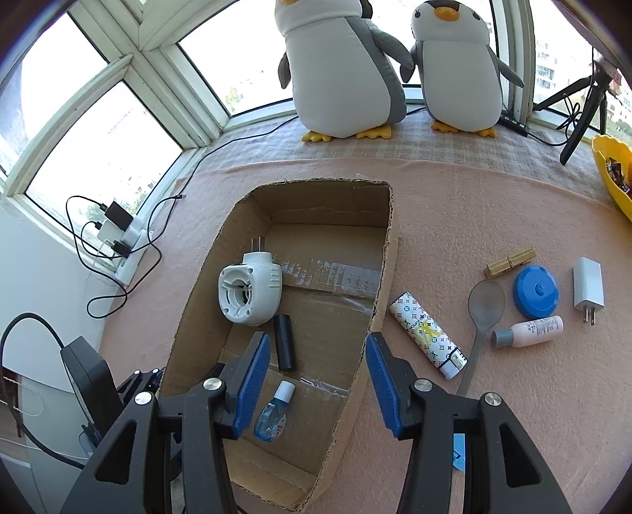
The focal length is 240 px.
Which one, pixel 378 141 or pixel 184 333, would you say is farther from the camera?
pixel 378 141

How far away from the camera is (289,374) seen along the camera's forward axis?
0.675 feet

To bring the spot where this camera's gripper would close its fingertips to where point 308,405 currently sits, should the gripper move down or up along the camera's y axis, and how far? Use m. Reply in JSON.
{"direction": "down", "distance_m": 0.074}

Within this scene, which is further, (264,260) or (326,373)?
(264,260)

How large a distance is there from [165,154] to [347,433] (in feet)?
2.304

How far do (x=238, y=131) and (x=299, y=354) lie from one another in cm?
54.6

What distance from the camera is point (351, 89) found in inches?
10.35

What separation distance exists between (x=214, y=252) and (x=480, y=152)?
1.163 ft

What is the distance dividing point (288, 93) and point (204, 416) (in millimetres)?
589

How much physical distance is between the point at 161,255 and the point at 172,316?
0.148 meters

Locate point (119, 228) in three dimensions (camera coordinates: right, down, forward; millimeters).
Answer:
(-420, -99, 385)

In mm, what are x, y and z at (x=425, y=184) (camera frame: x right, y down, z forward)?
(125, -105, 250)

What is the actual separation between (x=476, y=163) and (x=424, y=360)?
0.821ft

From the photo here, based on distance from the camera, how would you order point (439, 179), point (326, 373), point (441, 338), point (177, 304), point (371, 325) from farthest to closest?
point (177, 304) > point (439, 179) > point (326, 373) > point (441, 338) > point (371, 325)

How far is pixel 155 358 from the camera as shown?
0.923 feet

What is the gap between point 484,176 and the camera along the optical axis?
0.226 meters

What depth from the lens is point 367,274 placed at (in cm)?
22.1

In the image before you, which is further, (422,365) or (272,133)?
(272,133)

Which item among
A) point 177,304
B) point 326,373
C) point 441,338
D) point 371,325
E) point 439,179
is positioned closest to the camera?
point 371,325

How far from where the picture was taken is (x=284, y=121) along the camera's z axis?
446mm

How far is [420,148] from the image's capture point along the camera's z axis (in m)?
0.281

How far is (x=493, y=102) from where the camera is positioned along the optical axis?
200 mm

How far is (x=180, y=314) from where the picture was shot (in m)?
0.298

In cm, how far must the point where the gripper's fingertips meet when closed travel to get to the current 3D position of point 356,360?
7.8

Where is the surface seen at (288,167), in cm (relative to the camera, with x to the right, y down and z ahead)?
(-4.5, -16.6, 34.9)

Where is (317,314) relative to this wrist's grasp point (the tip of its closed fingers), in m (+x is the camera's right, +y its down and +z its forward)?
(-0.001, 0.000, 0.094)

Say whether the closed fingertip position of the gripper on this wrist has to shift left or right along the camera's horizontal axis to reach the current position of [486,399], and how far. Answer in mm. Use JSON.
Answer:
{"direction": "right", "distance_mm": 58}
